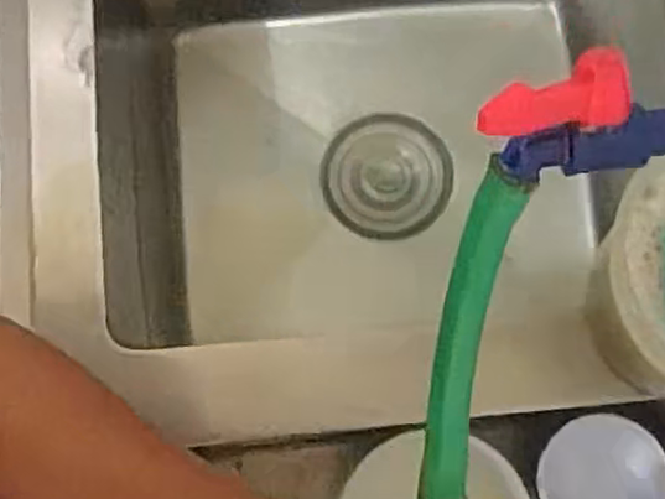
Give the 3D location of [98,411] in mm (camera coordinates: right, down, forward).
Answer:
(-113, 79, 415)

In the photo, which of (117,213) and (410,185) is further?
(410,185)

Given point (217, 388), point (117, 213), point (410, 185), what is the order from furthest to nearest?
point (410, 185)
point (117, 213)
point (217, 388)

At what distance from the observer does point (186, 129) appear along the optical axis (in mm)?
809

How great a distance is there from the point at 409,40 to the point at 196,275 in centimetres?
30.7

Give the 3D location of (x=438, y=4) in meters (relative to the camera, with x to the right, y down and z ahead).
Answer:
(0.101, -0.232, 0.807)

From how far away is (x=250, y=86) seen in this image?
0.794 metres

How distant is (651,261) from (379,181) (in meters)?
0.390

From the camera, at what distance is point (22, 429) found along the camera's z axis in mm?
392

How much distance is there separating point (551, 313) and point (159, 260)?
0.324 m

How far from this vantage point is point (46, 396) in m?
0.400

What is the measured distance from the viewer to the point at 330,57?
2.702 ft

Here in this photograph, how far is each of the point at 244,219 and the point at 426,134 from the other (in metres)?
0.194

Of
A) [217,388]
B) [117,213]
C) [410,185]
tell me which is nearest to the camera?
[217,388]

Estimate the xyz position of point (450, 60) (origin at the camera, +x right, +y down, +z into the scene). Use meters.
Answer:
(0.112, -0.179, 0.805)

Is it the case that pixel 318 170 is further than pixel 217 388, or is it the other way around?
pixel 318 170

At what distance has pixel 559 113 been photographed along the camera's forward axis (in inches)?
11.63

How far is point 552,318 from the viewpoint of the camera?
0.681 metres

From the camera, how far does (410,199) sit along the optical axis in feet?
2.666

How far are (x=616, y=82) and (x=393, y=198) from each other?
51.7 centimetres

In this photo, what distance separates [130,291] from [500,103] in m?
0.462

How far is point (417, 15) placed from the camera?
810 mm
